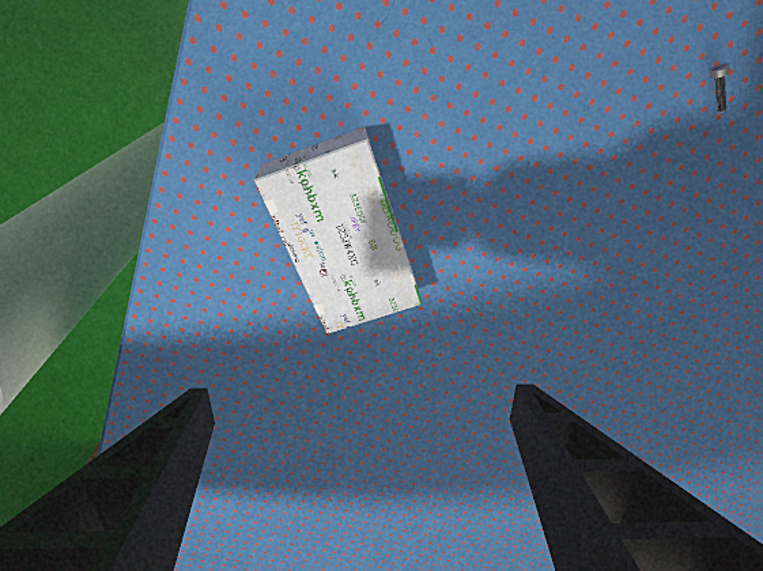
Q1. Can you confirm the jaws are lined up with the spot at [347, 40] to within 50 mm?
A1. No

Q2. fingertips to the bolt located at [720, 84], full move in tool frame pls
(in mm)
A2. Right: 169 mm, up: 63 mm, forward: 143 mm

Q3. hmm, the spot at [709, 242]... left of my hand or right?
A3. Right

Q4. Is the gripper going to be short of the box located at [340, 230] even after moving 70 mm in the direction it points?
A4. Yes

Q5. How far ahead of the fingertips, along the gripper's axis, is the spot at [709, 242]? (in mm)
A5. 150 mm

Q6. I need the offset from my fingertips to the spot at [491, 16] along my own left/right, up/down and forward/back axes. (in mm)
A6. Right: 58 mm, up: 91 mm, forward: 144 mm

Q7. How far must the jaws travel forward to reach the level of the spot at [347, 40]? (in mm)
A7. 142 mm

